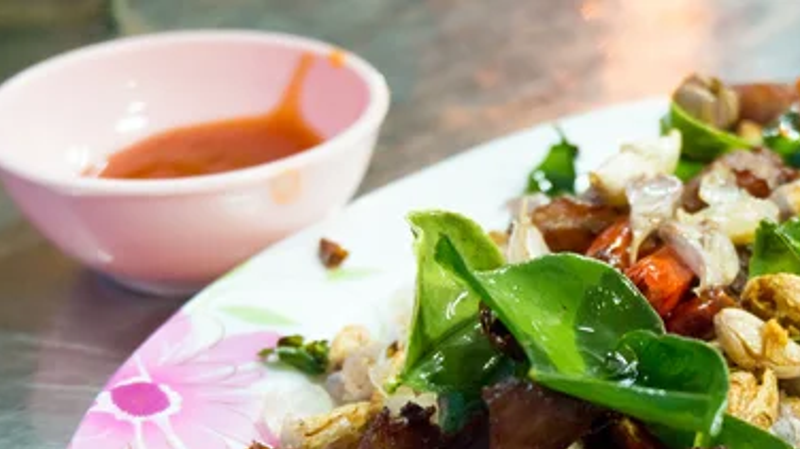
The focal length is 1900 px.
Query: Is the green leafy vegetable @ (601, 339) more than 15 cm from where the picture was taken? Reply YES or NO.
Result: YES
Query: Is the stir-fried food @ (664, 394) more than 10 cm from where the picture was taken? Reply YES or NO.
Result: YES
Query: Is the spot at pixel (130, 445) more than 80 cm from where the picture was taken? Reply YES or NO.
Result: NO
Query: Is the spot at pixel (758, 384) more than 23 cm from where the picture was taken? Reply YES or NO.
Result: YES
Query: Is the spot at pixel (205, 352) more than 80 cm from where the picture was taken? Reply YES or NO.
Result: NO
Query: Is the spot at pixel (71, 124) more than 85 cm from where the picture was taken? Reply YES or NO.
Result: NO
